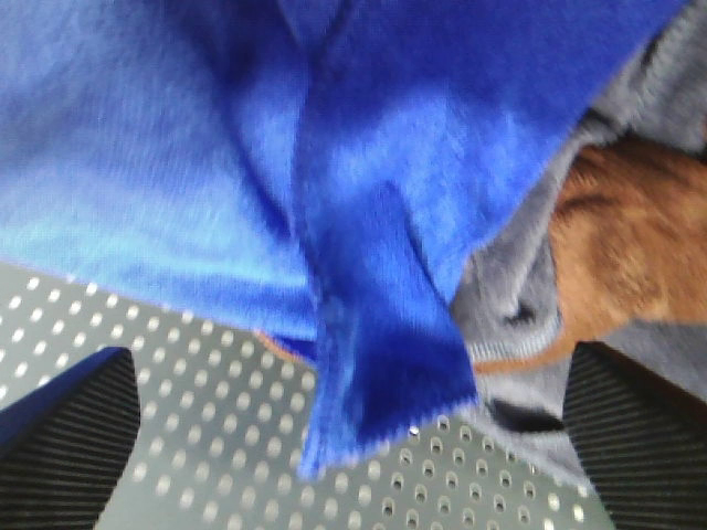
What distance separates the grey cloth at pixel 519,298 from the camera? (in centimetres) 17.3 cm
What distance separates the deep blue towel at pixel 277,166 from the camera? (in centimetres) 14.4 cm
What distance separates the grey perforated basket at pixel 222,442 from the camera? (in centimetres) 21.9 cm
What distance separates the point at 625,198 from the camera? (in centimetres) 15.0 cm
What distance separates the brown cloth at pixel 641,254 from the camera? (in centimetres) 15.1 cm
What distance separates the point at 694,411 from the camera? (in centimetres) 8.9 cm
